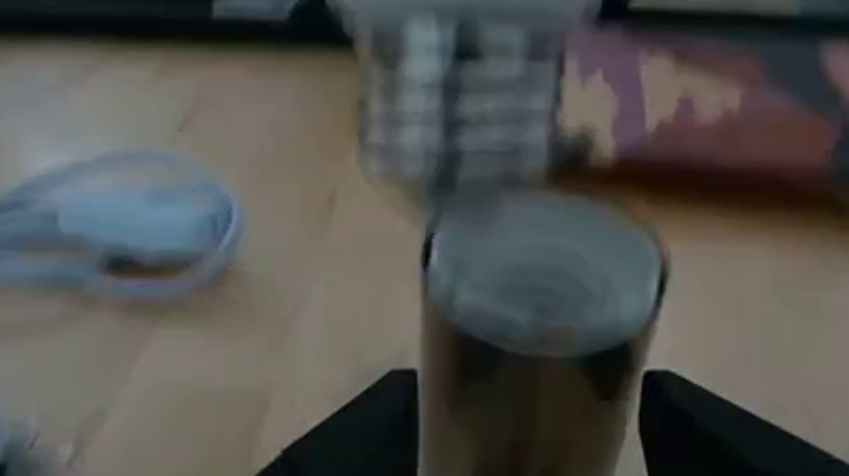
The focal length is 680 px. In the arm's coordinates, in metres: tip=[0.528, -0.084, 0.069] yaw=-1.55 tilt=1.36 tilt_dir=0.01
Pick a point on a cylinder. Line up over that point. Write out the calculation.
Cylinder: at (543, 347)
Where the gripper would land: (526, 399)
Offset right in the image ≈ 0.001 m
Offset up in the image ≈ -0.007 m (measured parallel to the ground, though from here the point appears above the landing spot)
Image right, in the arm's axes = (cos(yaw), sin(yaw)) = (cos(-1.55), sin(-1.55)) = (0.021, -1.000)
Image up, in the arm's axes = (-sin(yaw), cos(yaw)) = (1.000, 0.021)
Move = offset right × image right + offset up × image up = 0.001 × (0.021, -1.000) + (-0.007) × (1.000, 0.021) = (-0.007, -0.001) m
New position = tip + move = (0.528, -0.084) + (-0.007, -0.001) = (0.521, -0.085) m
Distance to move = √((-0.007)² + (-0.001)²) = 0.007 m
Lined up before the move (within 0.02 m)? 0.007 < 0.02, so yes
